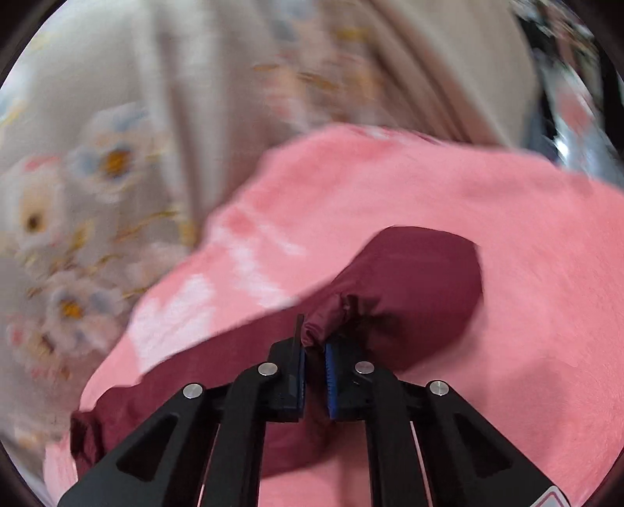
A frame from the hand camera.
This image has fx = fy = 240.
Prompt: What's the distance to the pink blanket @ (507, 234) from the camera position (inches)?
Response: Approx. 5.9 in

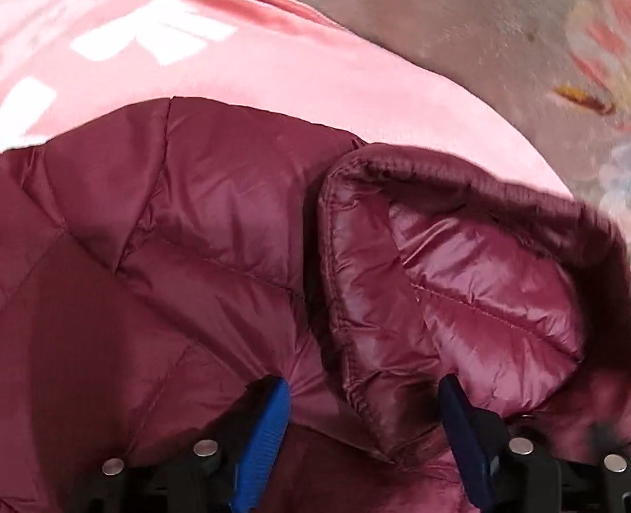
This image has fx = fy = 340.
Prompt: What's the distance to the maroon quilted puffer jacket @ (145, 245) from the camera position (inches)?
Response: Approx. 4.1 in

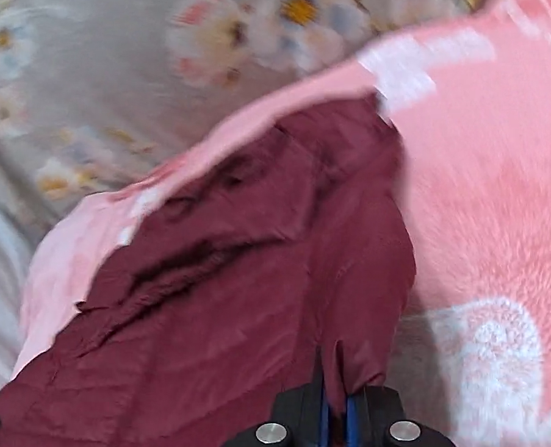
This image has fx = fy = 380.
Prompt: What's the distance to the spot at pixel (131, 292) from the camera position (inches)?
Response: Approx. 13.6 in

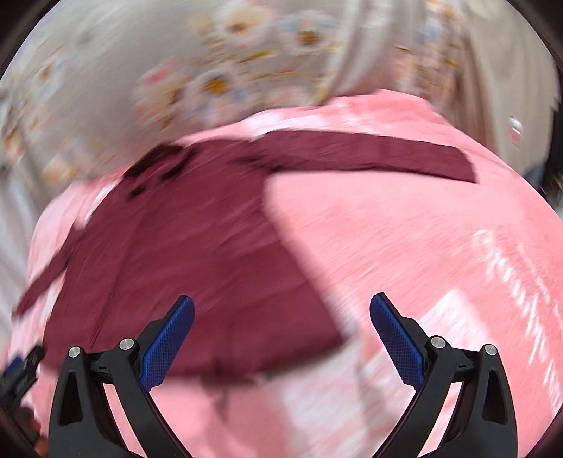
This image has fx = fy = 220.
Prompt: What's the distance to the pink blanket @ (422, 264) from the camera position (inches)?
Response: Approx. 7.6 in

